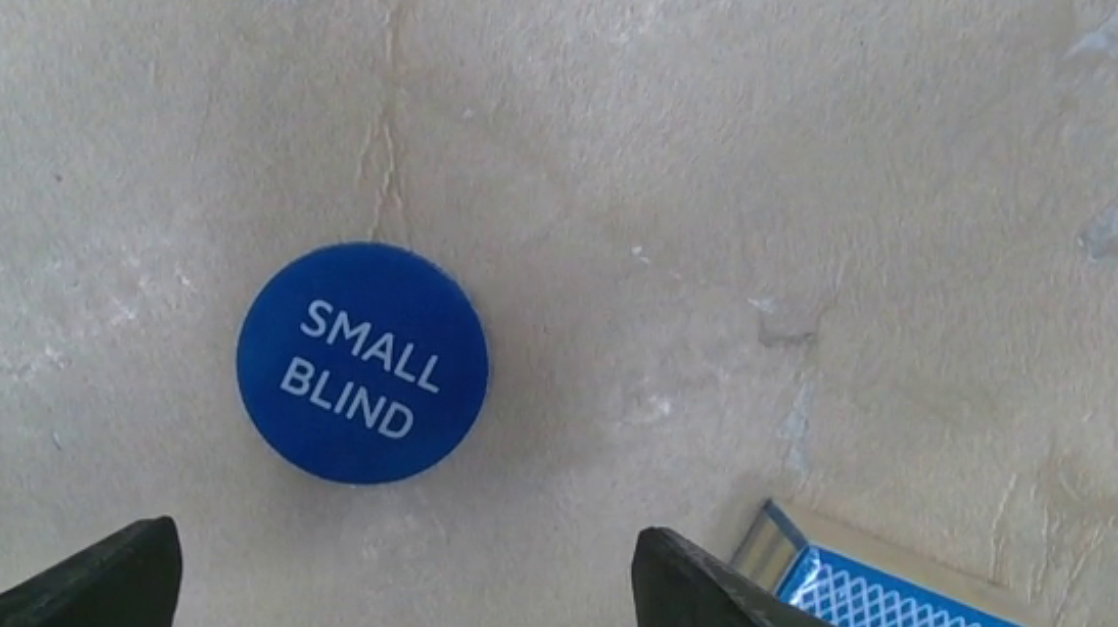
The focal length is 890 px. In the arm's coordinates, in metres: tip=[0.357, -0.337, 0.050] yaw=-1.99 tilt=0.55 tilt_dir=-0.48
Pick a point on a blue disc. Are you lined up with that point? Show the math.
Blue disc: pixel (362, 338)
Where the gripper would land: (406, 468)
Offset right in the image ≈ -0.008 m
Offset up in the image ≈ 0.027 m
Image right, in the arm's axes = (cos(yaw), sin(yaw)) = (cos(-1.99), sin(-1.99)) = (-0.407, -0.913)
Image up, in the arm's axes = (-sin(yaw), cos(yaw)) = (0.913, -0.407)
Move = offset right * image right + offset up * image up = -0.008 * (-0.407, -0.913) + 0.027 * (0.913, -0.407) = (0.028, -0.004) m
Goal = tip + move = (0.357, -0.337) + (0.028, -0.004) = (0.385, -0.341) m
Distance to move = sqrt(0.028^2 + (-0.004)^2) = 0.028 m
Lined up (within 0.02 m)? 0.028 >= 0.02, so no
